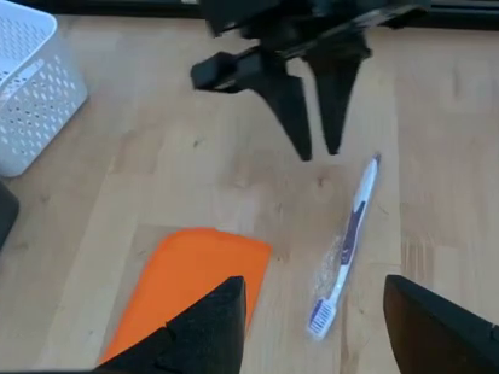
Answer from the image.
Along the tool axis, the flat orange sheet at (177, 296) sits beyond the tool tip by 183 millimetres.
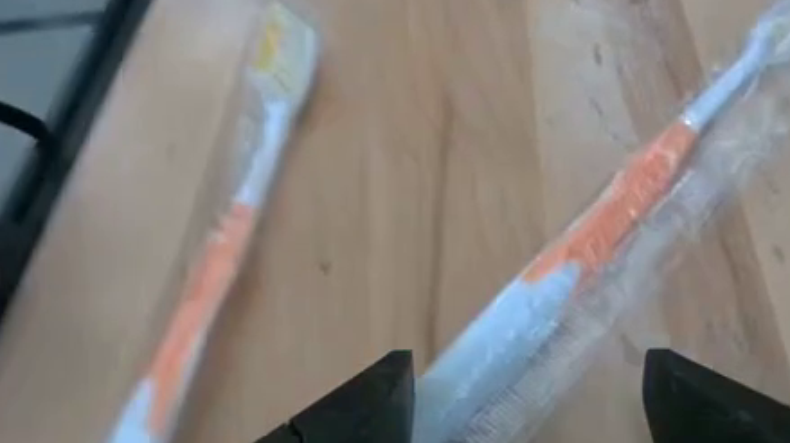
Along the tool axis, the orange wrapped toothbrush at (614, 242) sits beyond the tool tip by 31 millimetres.
